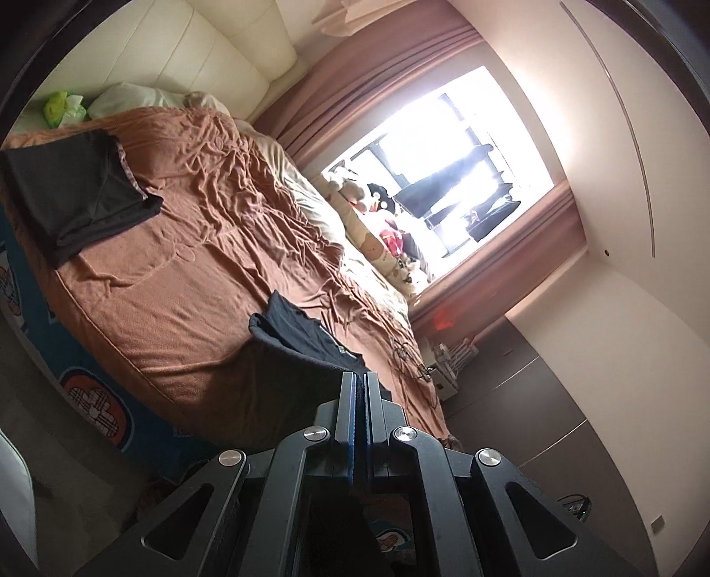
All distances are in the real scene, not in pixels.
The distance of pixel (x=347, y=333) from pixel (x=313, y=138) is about 4 feet.
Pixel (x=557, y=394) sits 5 feet from the camera.
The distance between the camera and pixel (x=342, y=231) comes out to 5 feet.
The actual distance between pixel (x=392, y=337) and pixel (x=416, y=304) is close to 3 feet.
